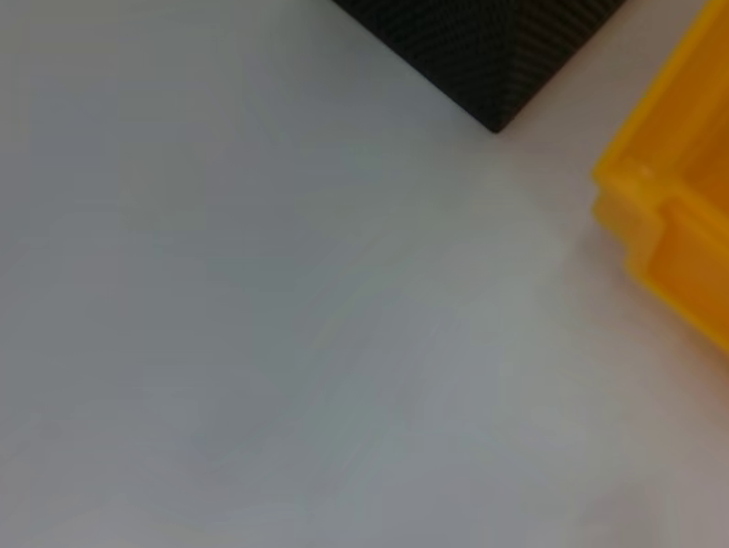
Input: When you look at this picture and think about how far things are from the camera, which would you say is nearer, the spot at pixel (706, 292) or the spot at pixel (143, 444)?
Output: the spot at pixel (706, 292)
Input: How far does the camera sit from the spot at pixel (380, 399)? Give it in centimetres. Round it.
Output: 21 centimeters
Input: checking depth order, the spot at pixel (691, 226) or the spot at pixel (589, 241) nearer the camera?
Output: the spot at pixel (691, 226)
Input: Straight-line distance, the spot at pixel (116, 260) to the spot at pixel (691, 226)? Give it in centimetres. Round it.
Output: 15 centimeters
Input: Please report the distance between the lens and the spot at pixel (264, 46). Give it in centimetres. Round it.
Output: 24 centimeters
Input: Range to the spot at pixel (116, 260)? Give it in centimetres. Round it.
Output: 23 centimeters
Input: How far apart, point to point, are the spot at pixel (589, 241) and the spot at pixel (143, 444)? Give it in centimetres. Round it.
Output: 13 centimeters
